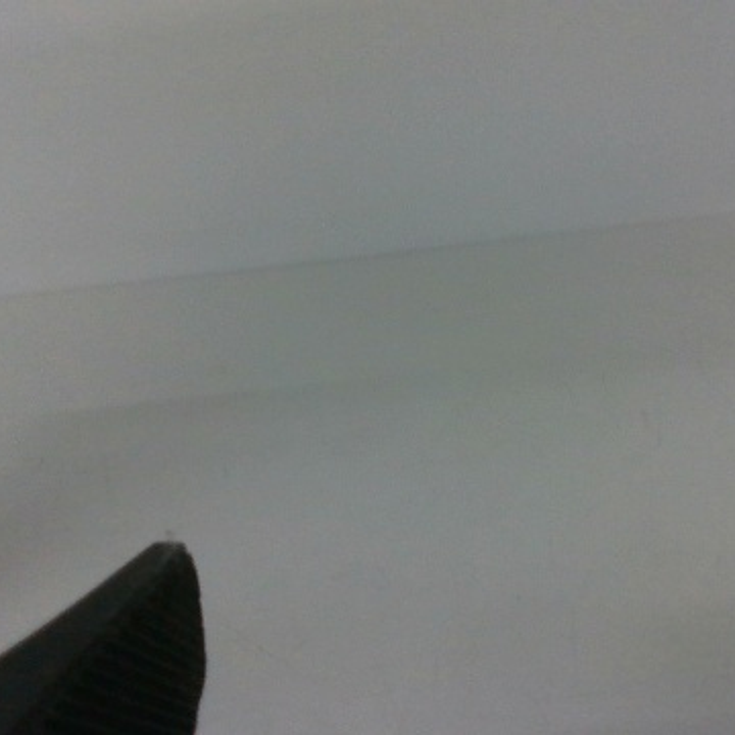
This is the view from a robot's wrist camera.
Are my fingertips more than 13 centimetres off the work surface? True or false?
True.
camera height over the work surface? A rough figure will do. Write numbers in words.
Twenty-six centimetres.
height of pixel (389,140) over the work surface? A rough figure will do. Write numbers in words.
Seven centimetres.
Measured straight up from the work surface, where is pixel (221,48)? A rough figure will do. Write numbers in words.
Fourteen centimetres.
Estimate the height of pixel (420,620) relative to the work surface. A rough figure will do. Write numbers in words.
Zero centimetres.
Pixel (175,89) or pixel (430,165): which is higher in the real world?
Pixel (175,89).
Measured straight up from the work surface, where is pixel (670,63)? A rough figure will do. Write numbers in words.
Ten centimetres.
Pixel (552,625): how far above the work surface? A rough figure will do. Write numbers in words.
Zero centimetres.
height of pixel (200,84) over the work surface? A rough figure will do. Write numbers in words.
Twelve centimetres.
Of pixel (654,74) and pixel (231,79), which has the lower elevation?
Pixel (654,74).
